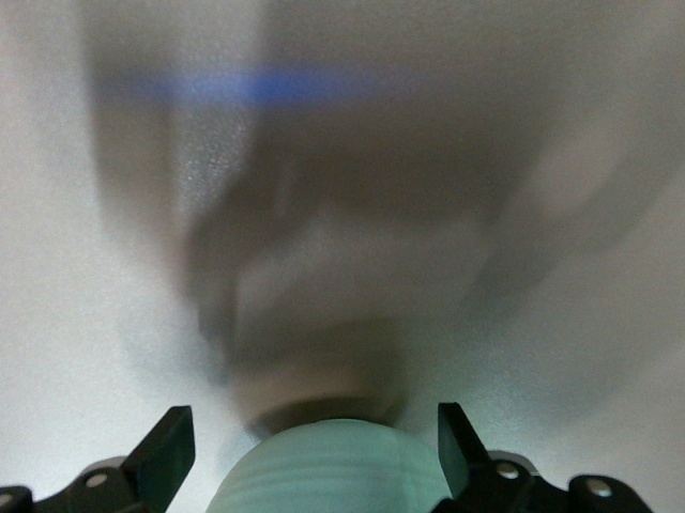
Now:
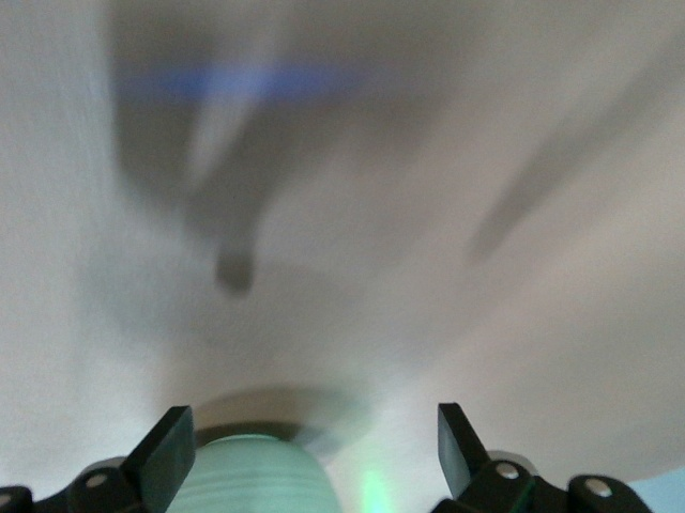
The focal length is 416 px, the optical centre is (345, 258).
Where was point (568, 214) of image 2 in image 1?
out of view
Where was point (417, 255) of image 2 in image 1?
[607, 16]
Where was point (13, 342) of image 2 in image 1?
[18, 242]
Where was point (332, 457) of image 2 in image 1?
hidden
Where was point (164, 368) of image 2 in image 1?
[218, 291]
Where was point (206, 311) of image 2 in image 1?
[263, 172]
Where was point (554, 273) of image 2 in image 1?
out of view
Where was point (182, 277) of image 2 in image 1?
[220, 93]
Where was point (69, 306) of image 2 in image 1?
[72, 167]
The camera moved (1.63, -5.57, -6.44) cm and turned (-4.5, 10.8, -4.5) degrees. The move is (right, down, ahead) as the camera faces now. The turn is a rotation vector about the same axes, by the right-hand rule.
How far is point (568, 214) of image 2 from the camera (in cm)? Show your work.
Match in image 1: out of view, so can't triangulate
Depth by eye ≈ 15.4 cm
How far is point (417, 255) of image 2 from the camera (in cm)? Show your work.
Match in image 1: (607, 16)
Lens distortion: small
Corrected for the turn = (607, 16) rotated by (4.5, -10.8, 4.5) degrees = (535, 15)
Shift in y = 15 − 255 = -240 px
Pixels from centre = 15 − 258 = -243 px
Depth = (focal length × move down − pixels from centre × move ahead) / shift = (416 × (-5.57) − (-243) × (-6.44)) / (-240) = (-2317.12 − 1564.92) / (-240) = -3882.04 / (-240) = 16.2 cm
